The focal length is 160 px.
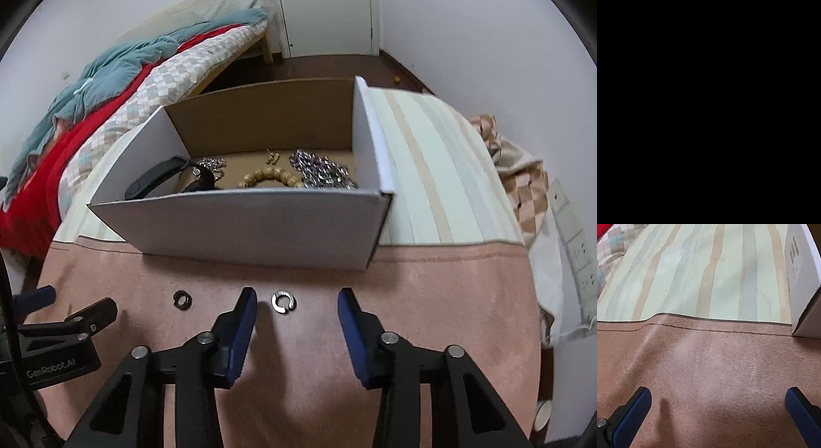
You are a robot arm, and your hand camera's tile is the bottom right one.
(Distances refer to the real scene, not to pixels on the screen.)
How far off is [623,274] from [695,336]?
16.1cm

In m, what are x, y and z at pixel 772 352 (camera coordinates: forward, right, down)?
(0.128, 0.053, 0.014)

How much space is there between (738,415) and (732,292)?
113mm

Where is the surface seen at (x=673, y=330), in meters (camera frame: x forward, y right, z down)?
(0.150, -0.034, -0.005)

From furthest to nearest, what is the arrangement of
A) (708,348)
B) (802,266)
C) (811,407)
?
(708,348)
(802,266)
(811,407)

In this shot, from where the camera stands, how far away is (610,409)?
12.5cm

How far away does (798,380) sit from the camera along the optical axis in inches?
4.53

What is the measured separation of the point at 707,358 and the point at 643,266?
163 mm

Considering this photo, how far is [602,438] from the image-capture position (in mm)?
52

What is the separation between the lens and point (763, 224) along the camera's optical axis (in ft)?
0.659

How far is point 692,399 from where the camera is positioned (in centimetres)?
12.4

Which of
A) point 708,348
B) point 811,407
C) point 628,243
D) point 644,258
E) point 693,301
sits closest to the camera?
point 811,407

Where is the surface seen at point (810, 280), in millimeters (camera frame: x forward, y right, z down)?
(83, 63, -36)

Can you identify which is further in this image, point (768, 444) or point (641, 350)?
point (641, 350)

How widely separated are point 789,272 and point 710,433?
0.542 ft

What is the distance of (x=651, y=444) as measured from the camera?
0.369 ft

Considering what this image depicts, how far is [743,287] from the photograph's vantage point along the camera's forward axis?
0.517 feet

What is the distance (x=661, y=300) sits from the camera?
0.169 metres

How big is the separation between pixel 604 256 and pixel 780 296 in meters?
0.287

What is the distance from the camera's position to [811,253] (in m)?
0.078

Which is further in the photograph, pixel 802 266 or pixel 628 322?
pixel 628 322

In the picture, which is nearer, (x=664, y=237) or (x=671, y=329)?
(x=671, y=329)

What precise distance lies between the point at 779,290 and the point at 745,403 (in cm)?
11.3
